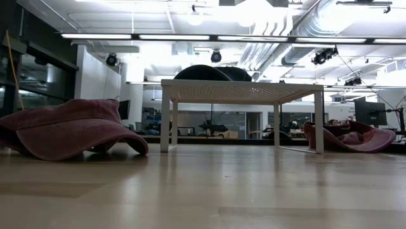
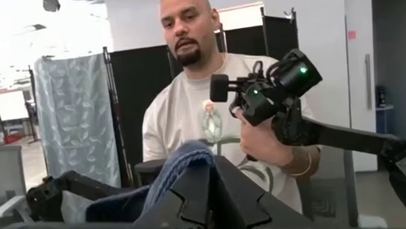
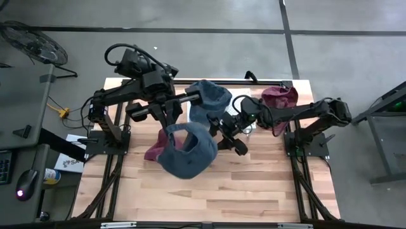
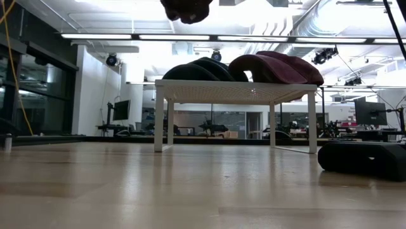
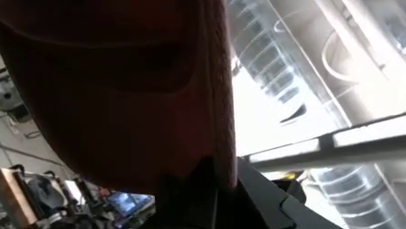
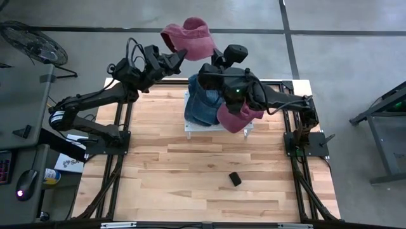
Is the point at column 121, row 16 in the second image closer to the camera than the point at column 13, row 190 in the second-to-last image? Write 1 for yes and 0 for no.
0
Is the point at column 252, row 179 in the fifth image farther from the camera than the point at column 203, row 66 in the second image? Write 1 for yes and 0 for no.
0
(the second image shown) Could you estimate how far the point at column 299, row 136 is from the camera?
0.49 m
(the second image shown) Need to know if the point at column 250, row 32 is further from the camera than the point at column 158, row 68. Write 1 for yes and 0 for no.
0
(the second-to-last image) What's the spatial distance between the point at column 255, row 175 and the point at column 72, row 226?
1.66 m
